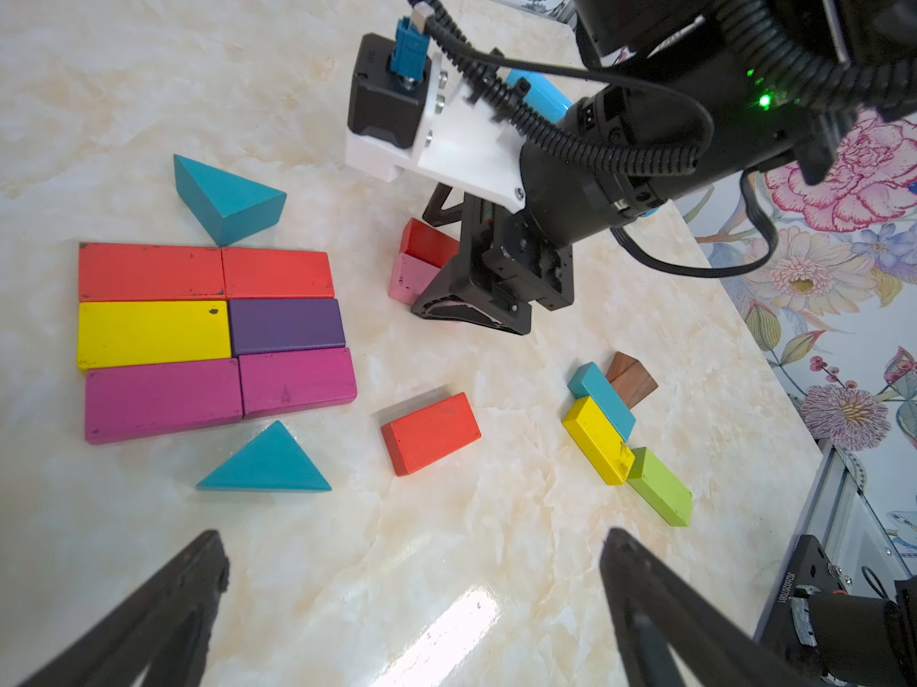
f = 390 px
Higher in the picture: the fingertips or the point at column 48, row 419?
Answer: the point at column 48, row 419
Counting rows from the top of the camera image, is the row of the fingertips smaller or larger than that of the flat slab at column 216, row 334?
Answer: larger
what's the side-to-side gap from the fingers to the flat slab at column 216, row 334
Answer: 100 millimetres left
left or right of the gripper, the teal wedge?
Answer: left
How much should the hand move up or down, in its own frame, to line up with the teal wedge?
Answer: 56 millimetres up
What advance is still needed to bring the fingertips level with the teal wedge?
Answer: 155 millimetres
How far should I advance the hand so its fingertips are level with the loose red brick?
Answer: 120 millimetres
